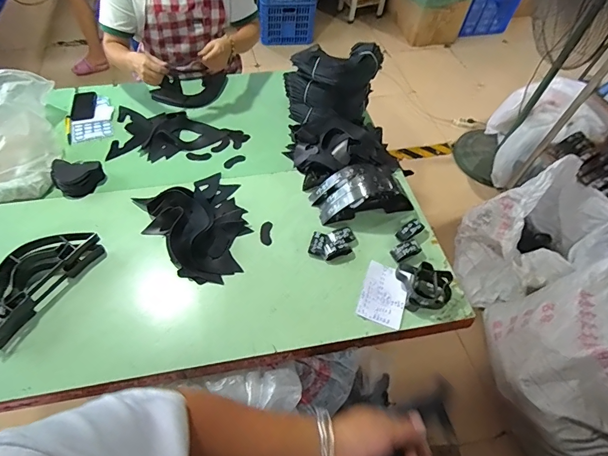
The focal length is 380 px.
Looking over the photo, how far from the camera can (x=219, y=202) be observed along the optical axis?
1019 mm

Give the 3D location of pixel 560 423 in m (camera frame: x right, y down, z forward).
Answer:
(0.822, 0.630, 1.279)

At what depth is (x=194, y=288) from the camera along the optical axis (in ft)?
2.838

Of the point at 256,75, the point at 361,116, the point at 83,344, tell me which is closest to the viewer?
the point at 83,344

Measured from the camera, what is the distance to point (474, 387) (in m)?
1.524

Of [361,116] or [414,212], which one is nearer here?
[414,212]

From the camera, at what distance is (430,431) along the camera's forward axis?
4.756 ft

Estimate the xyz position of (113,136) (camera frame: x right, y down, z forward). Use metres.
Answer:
(-0.576, -0.275, 1.100)

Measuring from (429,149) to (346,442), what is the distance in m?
2.130

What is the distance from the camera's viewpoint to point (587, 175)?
5.263ft

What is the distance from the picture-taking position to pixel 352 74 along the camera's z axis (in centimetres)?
110.3

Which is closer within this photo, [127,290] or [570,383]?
[127,290]

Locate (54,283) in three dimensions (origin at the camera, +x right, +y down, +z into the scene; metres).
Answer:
(-0.545, 0.121, 0.784)

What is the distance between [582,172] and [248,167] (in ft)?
4.524

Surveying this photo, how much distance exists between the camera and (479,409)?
1474 mm

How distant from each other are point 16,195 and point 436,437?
5.161ft

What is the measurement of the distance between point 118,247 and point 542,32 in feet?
6.546

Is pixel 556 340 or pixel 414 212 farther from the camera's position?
pixel 556 340

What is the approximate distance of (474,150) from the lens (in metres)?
2.225

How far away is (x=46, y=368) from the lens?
0.720 metres

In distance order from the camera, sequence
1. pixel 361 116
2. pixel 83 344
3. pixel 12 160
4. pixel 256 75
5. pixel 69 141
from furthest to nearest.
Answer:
pixel 256 75, pixel 361 116, pixel 69 141, pixel 12 160, pixel 83 344

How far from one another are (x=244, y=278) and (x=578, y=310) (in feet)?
3.613

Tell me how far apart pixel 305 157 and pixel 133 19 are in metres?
0.697
